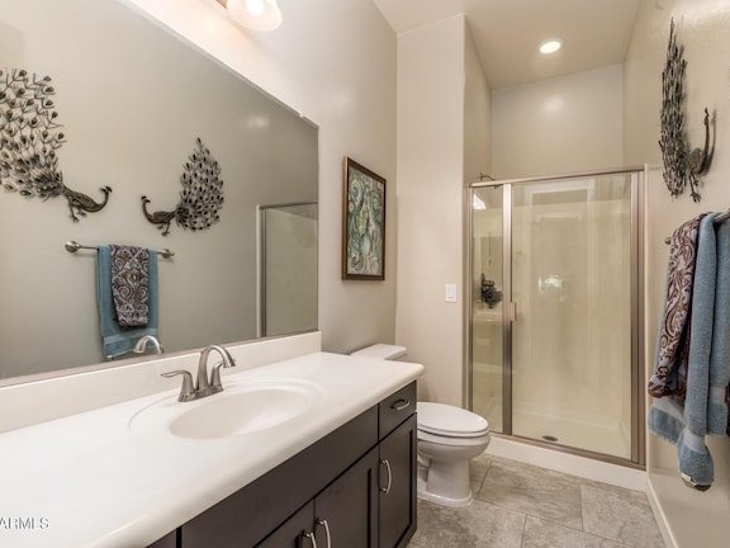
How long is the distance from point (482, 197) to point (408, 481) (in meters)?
1.85

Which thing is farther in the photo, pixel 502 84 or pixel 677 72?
pixel 502 84

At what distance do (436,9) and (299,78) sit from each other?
1273 mm

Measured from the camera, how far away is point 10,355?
0.78 metres

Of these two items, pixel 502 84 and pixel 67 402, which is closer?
pixel 67 402

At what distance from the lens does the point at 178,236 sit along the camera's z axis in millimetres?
1120

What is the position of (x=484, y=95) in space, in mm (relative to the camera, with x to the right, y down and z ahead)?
(1012, -1504, 3044)

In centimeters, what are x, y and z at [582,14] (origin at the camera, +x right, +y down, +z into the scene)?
(139, -166, 231)

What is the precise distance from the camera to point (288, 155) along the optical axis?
1539 millimetres

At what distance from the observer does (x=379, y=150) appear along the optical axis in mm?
2297

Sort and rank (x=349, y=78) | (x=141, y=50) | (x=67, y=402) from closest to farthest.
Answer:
(x=67, y=402)
(x=141, y=50)
(x=349, y=78)

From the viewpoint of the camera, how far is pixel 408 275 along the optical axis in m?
2.49

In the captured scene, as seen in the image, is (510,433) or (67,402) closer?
(67,402)

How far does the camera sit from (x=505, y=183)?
2.47 meters

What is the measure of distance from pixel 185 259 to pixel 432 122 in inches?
74.9

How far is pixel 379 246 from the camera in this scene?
2246 millimetres

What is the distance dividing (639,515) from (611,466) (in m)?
0.32

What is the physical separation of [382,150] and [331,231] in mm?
831

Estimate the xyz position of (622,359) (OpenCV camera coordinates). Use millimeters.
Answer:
(1638, 542, 2293)

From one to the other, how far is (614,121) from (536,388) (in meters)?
2.23

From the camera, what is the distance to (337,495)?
958mm

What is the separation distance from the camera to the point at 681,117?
1.38 m

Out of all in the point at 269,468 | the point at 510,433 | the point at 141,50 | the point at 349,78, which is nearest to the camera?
the point at 269,468
